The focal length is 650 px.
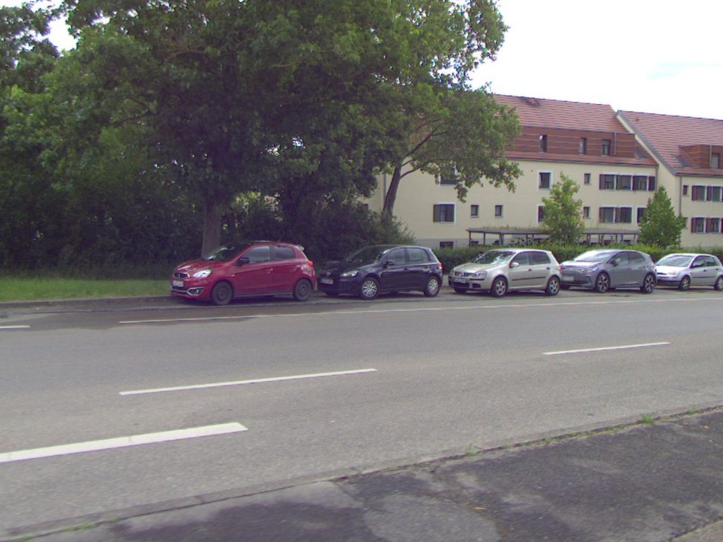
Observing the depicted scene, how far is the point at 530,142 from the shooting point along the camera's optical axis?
184ft

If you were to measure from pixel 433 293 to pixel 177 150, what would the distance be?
823cm

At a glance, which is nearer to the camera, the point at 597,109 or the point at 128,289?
the point at 128,289

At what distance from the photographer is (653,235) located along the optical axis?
50509mm

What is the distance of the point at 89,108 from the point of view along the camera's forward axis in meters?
15.0

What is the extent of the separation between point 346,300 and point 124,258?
11.2 metres

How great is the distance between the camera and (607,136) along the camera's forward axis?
197 ft

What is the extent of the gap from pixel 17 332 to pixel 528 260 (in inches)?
632

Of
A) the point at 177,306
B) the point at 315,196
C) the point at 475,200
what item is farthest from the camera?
the point at 475,200

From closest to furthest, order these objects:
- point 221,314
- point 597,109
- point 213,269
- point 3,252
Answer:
1. point 221,314
2. point 213,269
3. point 3,252
4. point 597,109

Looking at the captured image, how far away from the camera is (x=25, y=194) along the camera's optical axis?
21103mm

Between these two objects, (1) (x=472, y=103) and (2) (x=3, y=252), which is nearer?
(2) (x=3, y=252)

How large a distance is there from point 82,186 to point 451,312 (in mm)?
16171

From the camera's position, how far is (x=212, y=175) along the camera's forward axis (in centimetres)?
1731

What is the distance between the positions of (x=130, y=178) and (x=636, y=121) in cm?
5400

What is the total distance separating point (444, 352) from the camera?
9.06 m

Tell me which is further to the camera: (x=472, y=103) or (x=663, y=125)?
(x=663, y=125)

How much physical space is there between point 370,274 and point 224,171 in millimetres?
4929

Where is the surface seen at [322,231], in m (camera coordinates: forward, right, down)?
(29.30, -1.80, -1.72)

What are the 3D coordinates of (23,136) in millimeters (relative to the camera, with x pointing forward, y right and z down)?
(17842, -9779, -3739)

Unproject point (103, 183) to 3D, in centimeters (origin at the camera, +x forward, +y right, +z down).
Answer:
(2305, -949, -309)

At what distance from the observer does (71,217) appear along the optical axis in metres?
22.6

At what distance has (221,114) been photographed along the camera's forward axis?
17017 mm
